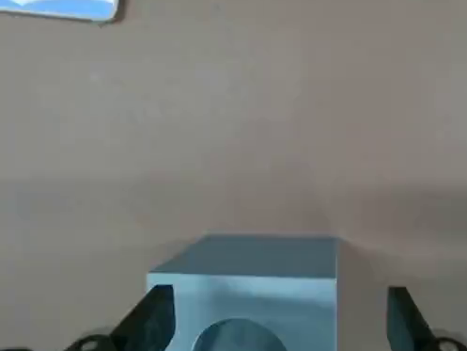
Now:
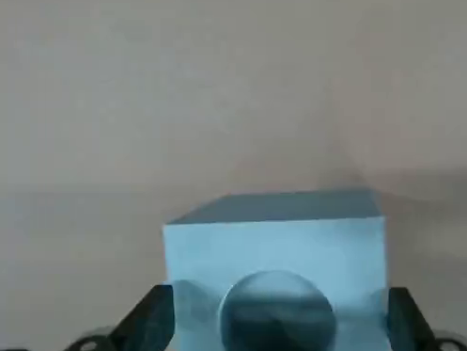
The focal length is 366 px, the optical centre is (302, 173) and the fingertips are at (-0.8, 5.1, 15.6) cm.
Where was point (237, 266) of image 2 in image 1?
[211, 312]
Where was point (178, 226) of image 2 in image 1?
[160, 274]
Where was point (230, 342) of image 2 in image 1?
out of view
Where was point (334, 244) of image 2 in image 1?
[295, 302]
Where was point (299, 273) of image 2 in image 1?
[264, 324]
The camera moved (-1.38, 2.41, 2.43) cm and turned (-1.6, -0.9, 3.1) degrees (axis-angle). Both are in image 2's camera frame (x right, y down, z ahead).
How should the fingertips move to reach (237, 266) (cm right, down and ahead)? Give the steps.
In image 1: (211, 312)
Lens distortion: small
Without the rotation = (211, 312) rotated by (1.6, 0.9, -3.1) degrees = (225, 304)
Disparity in y = 304 − 266 = 38 px
Pixels from centre = 304 − 173 = 131 px
Depth = (focal length × move down − pixels from centre × move ahead) / disparity = (366 × 2.41 − 131 × 2.43) / 38 = (882.06 − 318.33) / 38 = 563.73 / 38 = 14.8 cm
Right of the camera = (x − centre x) × depth / focal length = (237 − 302) × 14.8 / 366 = -2.6 cm
Down from the camera = (y − centre y) × depth / focal length = (266 − 173) × 14.8 / 366 = 3.8 cm
From the fingertips = (right, down, depth) − fingertips = (-2.6, 3.8, 14.8) − (-0.8, 5.1, 15.6) = (-1.8, -1.3, -0.8) cm
Between the fingers? maybe
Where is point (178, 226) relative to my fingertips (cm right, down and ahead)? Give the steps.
In image 1: (160, 274)
Lens distortion: small
Without the rotation = (160, 274) rotated by (1.6, 0.9, -3.1) degrees = (173, 270)
Disparity in y = 270 − 226 = 44 px
Pixels from centre = 270 − 173 = 97 px
Depth = (focal length × move down − pixels from centre × move ahead) / disparity = (366 × 2.41 − 97 × 2.43) / 44 = (882.06 − 235.71) / 44 = 646.35 / 44 = 14.7 cm
Right of the camera = (x − centre x) × depth / focal length = (178 − 302) × 14.7 / 366 = -5.0 cm
Down from the camera = (y − centre y) × depth / focal length = (226 − 173) × 14.7 / 366 = 2.1 cm
From the fingertips = (right, down, depth) − fingertips = (-5.0, 2.1, 14.7) − (-0.8, 5.1, 15.6) = (-4.2, -3.0, -0.9) cm
Between the fingers? no
